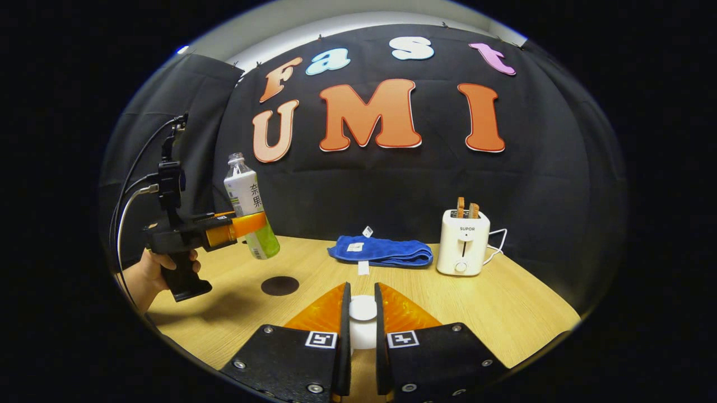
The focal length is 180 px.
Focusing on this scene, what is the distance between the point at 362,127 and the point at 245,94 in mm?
851

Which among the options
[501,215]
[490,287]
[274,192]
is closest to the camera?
[490,287]

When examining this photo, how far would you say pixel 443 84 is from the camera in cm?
42.3

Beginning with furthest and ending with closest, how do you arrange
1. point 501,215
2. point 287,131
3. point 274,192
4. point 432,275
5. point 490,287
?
point 274,192
point 287,131
point 501,215
point 432,275
point 490,287

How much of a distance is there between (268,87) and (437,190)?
3.253 feet

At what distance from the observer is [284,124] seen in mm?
638

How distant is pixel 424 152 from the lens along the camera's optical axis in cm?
51.1

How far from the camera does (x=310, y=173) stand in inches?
25.53

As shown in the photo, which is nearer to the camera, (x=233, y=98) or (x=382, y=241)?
(x=382, y=241)

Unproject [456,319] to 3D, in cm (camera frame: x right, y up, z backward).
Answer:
(16.2, -21.8, -20.9)

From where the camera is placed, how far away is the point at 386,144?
1.776ft

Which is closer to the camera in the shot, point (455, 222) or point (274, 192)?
point (455, 222)

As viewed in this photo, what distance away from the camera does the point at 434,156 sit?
0.503 metres

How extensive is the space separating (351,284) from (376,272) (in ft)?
0.279

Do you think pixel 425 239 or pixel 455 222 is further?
pixel 425 239

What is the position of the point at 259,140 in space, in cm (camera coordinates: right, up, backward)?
(-47.5, 35.4, -68.9)

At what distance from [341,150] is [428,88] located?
0.407 meters

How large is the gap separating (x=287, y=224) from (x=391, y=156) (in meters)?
0.529

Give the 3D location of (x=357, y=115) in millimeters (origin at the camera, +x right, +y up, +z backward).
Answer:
(-12, 360, -549)

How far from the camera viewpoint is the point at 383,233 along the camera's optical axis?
24.21 inches

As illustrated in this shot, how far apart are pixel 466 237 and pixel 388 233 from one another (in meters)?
0.310

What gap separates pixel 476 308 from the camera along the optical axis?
0.725 ft

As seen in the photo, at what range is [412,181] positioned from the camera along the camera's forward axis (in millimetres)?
544
